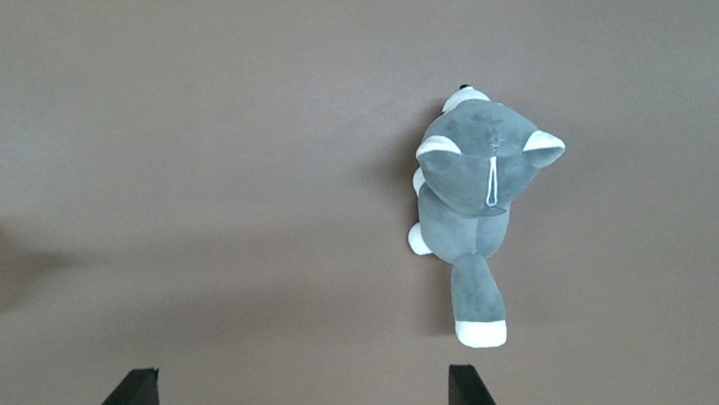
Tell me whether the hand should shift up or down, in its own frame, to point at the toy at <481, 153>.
up
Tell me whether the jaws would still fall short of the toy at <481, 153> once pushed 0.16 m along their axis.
yes
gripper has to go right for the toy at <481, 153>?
yes
